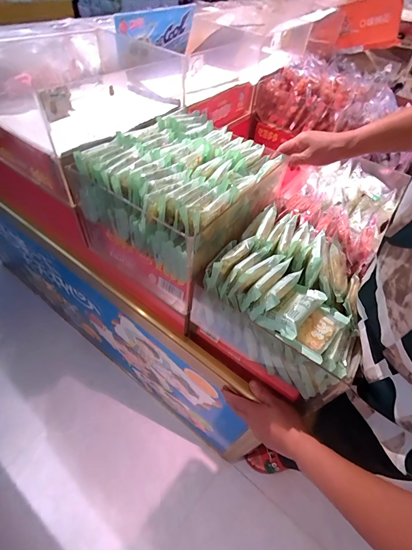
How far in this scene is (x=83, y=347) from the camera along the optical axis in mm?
1249

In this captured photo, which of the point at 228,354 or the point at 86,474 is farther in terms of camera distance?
the point at 86,474

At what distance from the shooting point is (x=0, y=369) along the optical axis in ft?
3.829

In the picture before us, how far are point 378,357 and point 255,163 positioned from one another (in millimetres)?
372

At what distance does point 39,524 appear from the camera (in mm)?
899

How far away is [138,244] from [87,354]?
97.1cm

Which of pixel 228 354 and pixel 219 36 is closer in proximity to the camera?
pixel 228 354

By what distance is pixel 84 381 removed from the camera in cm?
118.9

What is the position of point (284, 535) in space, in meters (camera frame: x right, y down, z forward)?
(0.257, 0.856, 0.917)

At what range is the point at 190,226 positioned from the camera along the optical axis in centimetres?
38.1

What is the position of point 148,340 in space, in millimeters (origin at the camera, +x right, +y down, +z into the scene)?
(-146, 168, 713)

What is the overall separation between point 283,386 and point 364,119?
0.744 meters

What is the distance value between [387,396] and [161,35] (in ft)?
3.027

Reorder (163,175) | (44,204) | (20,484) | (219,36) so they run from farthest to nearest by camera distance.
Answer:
(20,484) → (219,36) → (44,204) → (163,175)

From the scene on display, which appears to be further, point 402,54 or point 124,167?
point 402,54

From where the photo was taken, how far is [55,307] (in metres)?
1.261

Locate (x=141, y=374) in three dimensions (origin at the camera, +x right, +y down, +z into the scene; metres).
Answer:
(-0.238, 0.366, 1.025)

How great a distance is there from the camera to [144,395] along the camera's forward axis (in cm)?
115.8

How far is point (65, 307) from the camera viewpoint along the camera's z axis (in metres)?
1.160

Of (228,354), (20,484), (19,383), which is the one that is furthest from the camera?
(19,383)

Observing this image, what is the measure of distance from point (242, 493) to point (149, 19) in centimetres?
143.0

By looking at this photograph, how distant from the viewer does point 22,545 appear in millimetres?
854

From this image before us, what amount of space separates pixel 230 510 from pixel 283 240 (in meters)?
0.996
